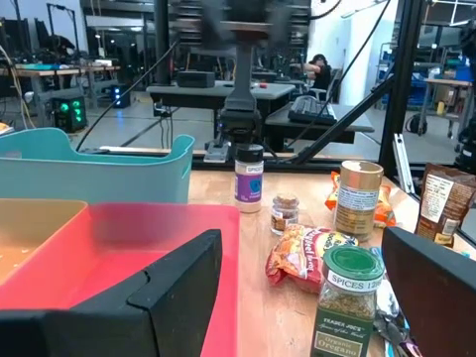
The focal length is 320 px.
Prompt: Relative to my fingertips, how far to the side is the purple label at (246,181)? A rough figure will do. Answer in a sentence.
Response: To line the gripper up with the purple label at (246,181), it needs to move 0.05 m to the left.

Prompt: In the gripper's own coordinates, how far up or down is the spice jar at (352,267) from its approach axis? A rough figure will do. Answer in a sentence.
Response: In the end effector's frame, the spice jar at (352,267)'s up/down displacement from the approach line is 0.08 m down.

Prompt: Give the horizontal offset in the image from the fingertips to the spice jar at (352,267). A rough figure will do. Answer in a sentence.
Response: The off-center distance of the spice jar at (352,267) from the gripper centerline is 0.05 m to the right.

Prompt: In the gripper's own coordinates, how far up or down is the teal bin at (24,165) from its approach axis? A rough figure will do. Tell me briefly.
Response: Move 0.05 m down.

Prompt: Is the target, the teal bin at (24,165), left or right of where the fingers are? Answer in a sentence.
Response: To center on the teal bin at (24,165), the arm must translate left.

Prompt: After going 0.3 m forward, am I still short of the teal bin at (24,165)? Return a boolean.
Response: false

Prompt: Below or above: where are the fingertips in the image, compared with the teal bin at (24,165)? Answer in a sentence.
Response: The fingertips appear below the teal bin at (24,165) in the image.

